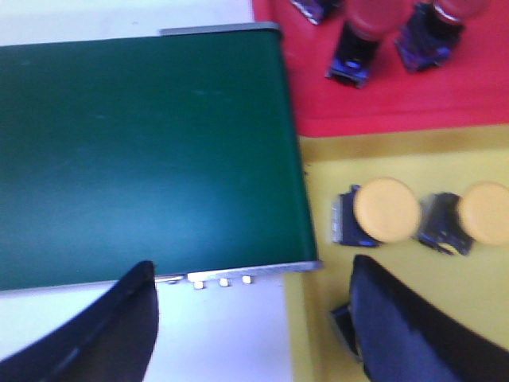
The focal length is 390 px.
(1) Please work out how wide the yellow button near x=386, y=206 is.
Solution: 3.6 centimetres
